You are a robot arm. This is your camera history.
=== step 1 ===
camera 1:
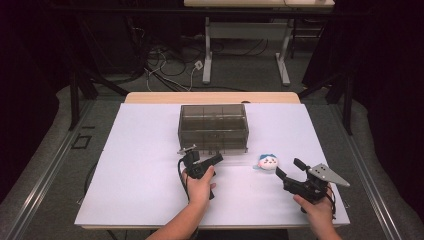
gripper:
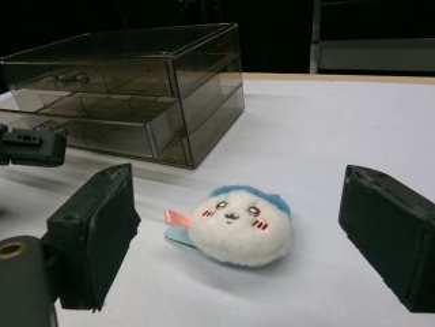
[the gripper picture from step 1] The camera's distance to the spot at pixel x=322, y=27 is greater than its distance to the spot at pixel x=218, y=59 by 132.6 centimetres.
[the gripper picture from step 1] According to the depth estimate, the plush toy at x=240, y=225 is 16.8 centimetres from the camera.
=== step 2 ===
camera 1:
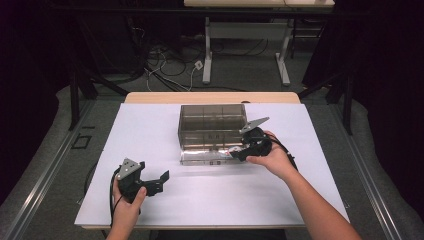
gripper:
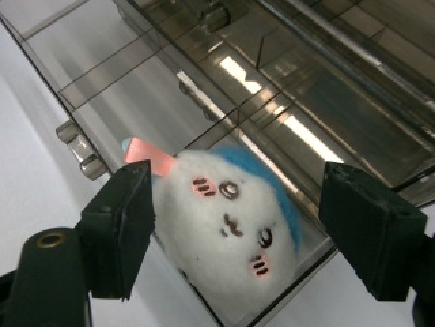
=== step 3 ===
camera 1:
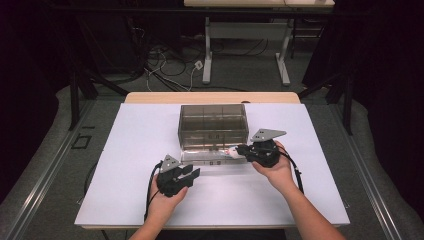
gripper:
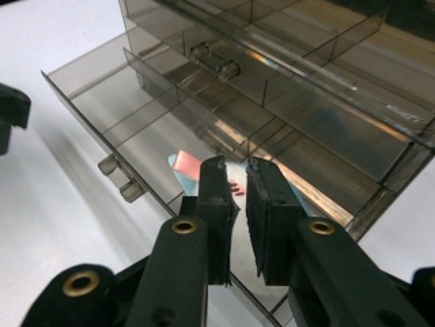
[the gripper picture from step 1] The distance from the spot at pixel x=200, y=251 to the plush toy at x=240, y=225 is 3.2 centimetres.
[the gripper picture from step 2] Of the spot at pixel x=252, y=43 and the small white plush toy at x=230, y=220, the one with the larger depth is the spot at pixel x=252, y=43.
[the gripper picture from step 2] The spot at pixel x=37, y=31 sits 23.8 centimetres from the camera.
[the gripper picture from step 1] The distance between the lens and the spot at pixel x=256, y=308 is 15.9 centimetres.
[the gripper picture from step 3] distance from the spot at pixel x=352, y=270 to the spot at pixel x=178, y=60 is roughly 18.8 centimetres
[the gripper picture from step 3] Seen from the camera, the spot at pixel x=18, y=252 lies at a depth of 18.9 centimetres.
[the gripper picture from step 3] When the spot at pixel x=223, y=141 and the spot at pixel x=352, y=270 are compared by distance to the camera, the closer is the spot at pixel x=352, y=270.
